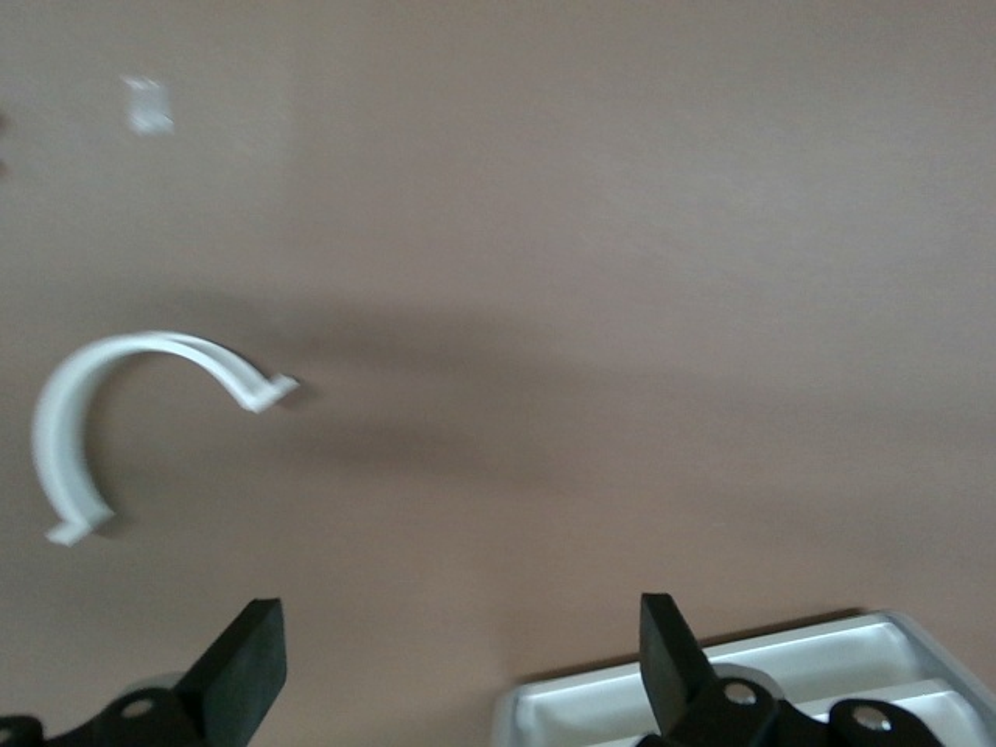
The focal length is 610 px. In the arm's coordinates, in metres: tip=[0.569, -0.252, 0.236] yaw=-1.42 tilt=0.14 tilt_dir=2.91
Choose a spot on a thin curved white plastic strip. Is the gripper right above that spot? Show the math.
Thin curved white plastic strip: pixel (64, 403)
Spot straight below the gripper: (506, 395)
Gap right in the image ≈ -0.293 m
Gap up in the image ≈ 0.000 m
Image right, in the arm's axes = (cos(yaw), sin(yaw)) = (cos(-1.42), sin(-1.42)) = (0.150, -0.989)
Image up, in the arm's axes = (-sin(yaw), cos(yaw)) = (0.989, 0.150)
Move = gap right × image right + gap up × image up = -0.293 × (0.150, -0.989) + 0.000 × (0.989, 0.150) = (-0.044, 0.290) m
New position = tip + move = (0.569, -0.252) + (-0.044, 0.290) = (0.525, 0.038) m
Length of the move = √((-0.044)² + 0.290²) = 0.293 m
Lined up (within 0.02 m)? 0.293 ≥ 0.02, so no
